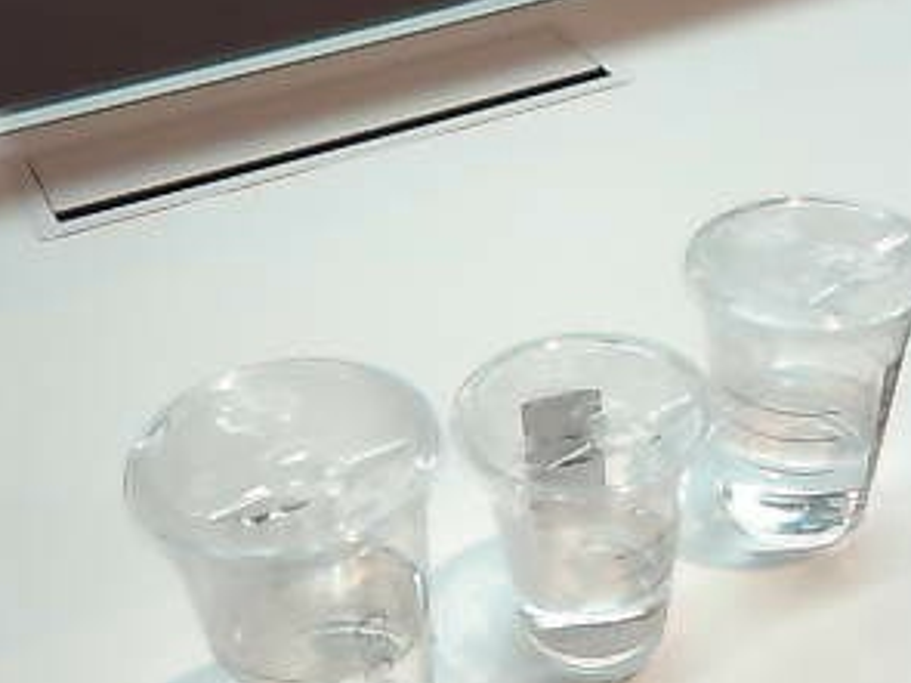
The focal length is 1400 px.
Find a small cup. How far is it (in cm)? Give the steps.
Pixel: (579, 424)
Edges: (579, 335), (579, 672)
Size in the image = 672 - 335 = 337 px
Physical size: about 12.7 cm
Distance from the camera = focal length * physical size / size in the image = 1400 * 12.7 / 337 = 52.8 cm
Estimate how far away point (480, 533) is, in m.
0.608
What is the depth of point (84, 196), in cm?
85.7
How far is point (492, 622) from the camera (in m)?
0.567
